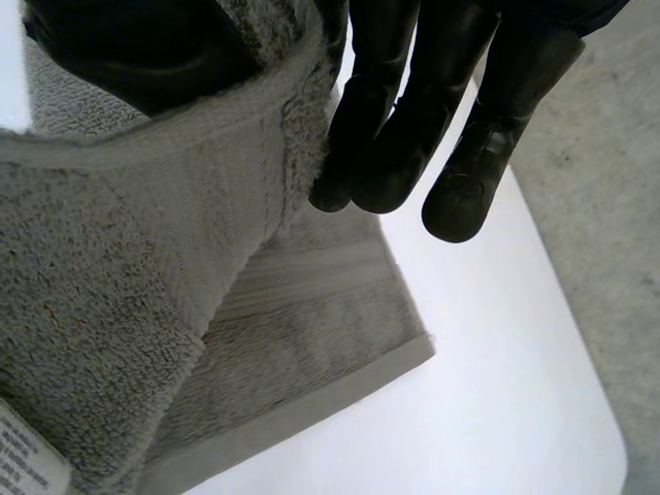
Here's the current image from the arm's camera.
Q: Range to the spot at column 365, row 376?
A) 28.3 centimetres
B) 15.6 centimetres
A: A
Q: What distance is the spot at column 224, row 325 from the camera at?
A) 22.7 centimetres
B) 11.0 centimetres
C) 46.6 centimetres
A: A
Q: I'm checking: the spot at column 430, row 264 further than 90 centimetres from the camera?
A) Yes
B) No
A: B
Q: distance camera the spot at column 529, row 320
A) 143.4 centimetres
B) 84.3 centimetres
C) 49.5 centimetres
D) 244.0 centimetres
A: C
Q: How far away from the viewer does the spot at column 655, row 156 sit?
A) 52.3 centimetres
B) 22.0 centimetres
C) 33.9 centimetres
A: A
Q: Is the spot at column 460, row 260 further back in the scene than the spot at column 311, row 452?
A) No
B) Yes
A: B
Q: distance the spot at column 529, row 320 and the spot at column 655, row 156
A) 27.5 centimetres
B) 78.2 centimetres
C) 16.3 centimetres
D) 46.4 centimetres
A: A
